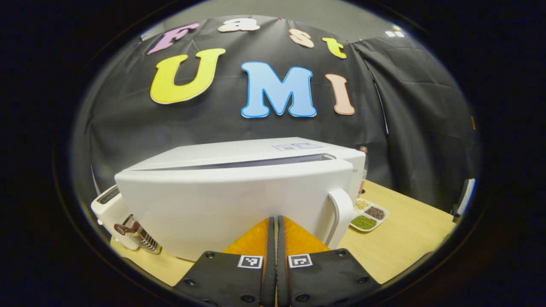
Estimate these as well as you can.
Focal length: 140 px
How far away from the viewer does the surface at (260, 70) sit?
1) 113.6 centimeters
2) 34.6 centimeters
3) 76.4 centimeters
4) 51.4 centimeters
4
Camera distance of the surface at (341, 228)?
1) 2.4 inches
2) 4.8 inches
2
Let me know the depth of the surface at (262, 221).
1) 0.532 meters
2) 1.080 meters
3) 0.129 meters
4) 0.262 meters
3
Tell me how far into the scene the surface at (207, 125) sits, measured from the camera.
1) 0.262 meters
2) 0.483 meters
2
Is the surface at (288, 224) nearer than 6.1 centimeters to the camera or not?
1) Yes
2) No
2
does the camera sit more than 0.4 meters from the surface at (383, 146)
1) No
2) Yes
2
